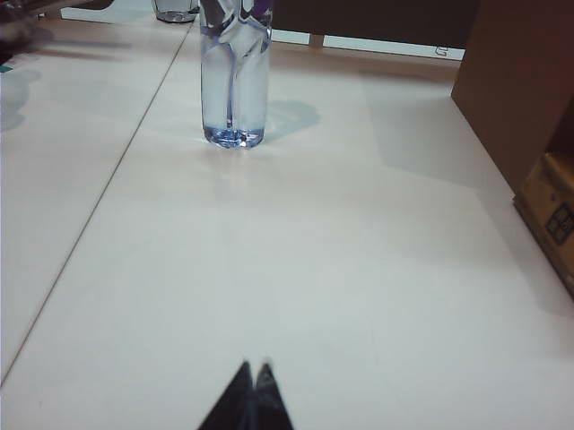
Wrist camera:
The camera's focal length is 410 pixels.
Depth of the surface at (239, 308) from the viewer? Answer: The surface at (239, 308) sits about 26.1 centimetres away.
the depth at the surface at (290, 413)? Answer: Looks like 21.4 centimetres.
Say how far the surface at (144, 269) is from the surface at (304, 122). Answer: 26.0 centimetres
Need depth of the surface at (428, 133) from the camera. Answer: 47.2 centimetres.
How long would a straight line from the surface at (524, 250) to the surface at (538, 245) be? Answer: Roughly 1.7 centimetres.
